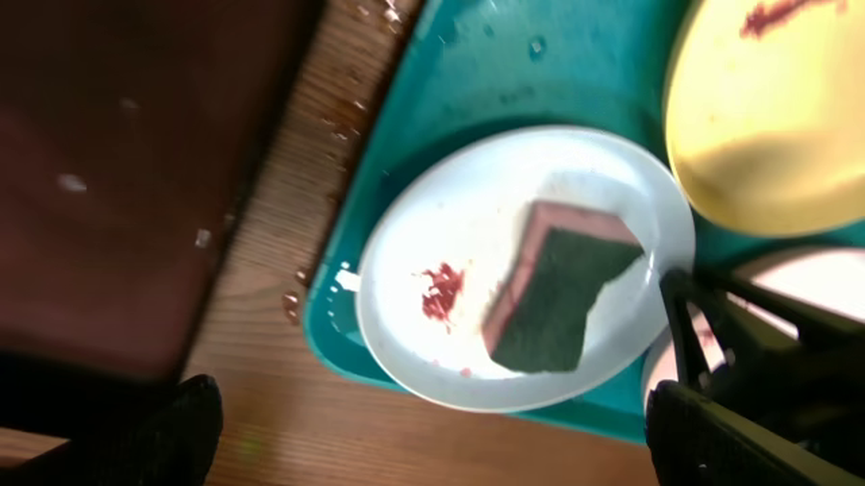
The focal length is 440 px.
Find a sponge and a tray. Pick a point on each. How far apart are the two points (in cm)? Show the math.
Sponge: pixel (581, 247), depth ~ 21.8 cm
Tray: pixel (518, 62), depth ~ 19.9 cm
Offset in the image plane ~ 9.1 cm
Depth offset = 21.8 - 19.9 = 1.9 cm
Straight-line distance = sqrt(offset in the image plane**2 + depth offset**2) = sqrt(9.1**2 + 1.9**2) = 9.3 cm
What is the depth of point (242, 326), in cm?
25.8
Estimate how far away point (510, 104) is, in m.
0.208
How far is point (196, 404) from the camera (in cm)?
8.6
